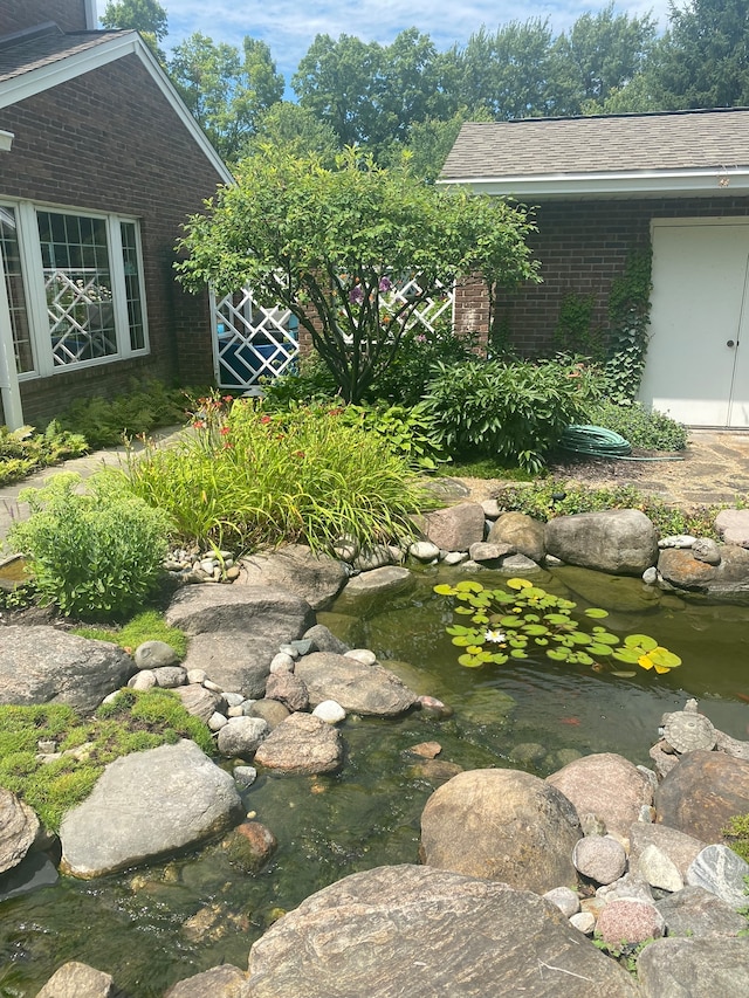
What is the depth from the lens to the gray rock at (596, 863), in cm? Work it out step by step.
Opposite edges: (572, 860), (626, 860)
Actual span parallel to the image plane ≈ 19.1 cm
Span in the image = 626 − 572 = 54 px
Focal length ≈ 800 px
Distance from the camera = focal length × actual span / span in the image = 800 × 19.1 / 54 = 283.0 cm
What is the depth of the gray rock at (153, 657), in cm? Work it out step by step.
Opposite edges: (133, 661), (176, 652)
Actual span parallel to the image plane ≈ 22.3 cm
Span in the image = √((176 − 133)² + (661 − 652)²) = 44 px
Distance from the camera = focal length × actual span / span in the image = 800 × 22.3 / 44 = 405.5 cm
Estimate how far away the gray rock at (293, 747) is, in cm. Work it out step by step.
Opposite edges: (255, 754), (342, 753)
Actual span parallel to the image plane ≈ 39.1 cm
Span in the image = √((342 − 255)² + (754 − 753)²) = 87 px
Distance from the camera = focal length × actual span / span in the image = 800 × 39.1 / 87 = 359.5 cm
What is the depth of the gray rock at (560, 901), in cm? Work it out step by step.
Opposite edges: (552, 888), (579, 912)
Actual span parallel to the image plane ≈ 11.5 cm
Span in the image = √((579 − 552)² + (912 − 888)²) = 36 px
Distance from the camera = focal length × actual span / span in the image = 800 × 11.5 / 36 = 255.6 cm
